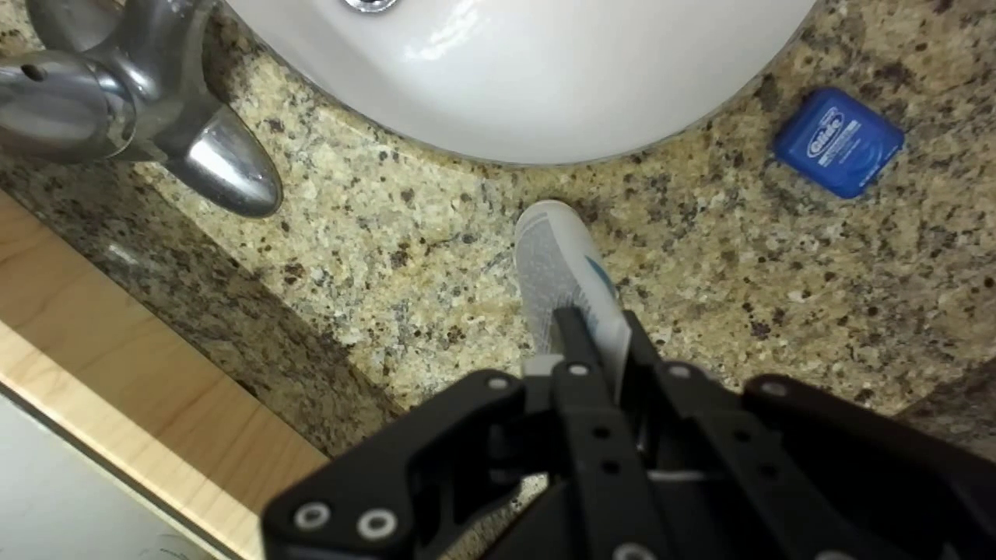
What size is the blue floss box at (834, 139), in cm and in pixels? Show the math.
Physical span ≈ 5.0 cm
Endpoints: (796, 115), (879, 169)
Apparent span = sqrt((879 - 796)^2 + (169 - 115)^2) = 99 px
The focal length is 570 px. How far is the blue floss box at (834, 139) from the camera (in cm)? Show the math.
Distance = focal length * physical span / apparent span = 570 * 5.0 / 99 = 28.8 cm
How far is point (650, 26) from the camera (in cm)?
28.9
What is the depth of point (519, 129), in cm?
31.4
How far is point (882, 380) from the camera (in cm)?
35.5
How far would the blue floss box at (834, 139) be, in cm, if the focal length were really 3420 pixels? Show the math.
Distance = focal length * physical span / apparent span = 3420 * 5.0 / 99 = 172.7 cm
